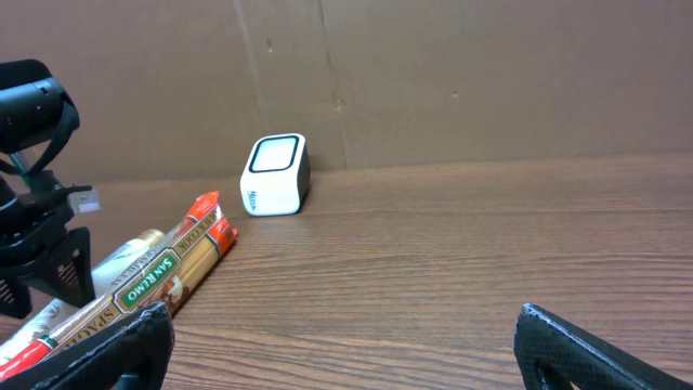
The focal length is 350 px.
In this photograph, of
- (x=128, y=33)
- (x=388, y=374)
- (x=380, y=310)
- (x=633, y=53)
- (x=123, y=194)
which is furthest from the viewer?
(x=123, y=194)

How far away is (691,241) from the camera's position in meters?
0.35

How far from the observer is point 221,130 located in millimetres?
689

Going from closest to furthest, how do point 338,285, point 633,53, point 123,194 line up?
point 338,285, point 633,53, point 123,194

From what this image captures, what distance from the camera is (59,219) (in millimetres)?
298

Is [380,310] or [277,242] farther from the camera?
[277,242]

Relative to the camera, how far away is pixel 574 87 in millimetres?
512

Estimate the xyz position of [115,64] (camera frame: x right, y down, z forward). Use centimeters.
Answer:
(-44.4, -25.2, 67.8)

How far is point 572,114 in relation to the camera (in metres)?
0.53

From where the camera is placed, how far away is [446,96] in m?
0.56

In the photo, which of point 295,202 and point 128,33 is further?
point 128,33

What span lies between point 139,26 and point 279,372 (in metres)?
0.65

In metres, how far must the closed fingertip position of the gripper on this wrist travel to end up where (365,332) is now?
0.24

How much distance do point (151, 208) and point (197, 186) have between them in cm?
9.4

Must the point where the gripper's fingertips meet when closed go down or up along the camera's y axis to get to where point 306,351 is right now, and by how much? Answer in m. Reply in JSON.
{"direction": "down", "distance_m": 0.102}

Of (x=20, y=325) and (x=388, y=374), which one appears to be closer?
(x=388, y=374)

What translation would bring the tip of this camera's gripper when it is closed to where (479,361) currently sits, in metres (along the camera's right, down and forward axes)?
(0.105, 0.095, 0.176)

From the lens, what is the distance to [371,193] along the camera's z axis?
0.55 m

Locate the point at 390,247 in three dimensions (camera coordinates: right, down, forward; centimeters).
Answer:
(5.6, 6.4, 42.0)

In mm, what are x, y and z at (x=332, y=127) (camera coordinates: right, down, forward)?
(-19, -119, 631)

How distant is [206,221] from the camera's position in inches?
17.03

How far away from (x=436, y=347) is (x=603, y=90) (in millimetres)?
463

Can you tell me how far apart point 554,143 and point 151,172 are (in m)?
0.80

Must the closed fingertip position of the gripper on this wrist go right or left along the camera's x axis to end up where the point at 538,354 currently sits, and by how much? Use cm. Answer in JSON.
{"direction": "right", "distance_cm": 4.7}

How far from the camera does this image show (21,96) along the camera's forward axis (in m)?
0.25

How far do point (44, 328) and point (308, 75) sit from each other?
47.8 cm

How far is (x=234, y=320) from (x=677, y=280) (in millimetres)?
411
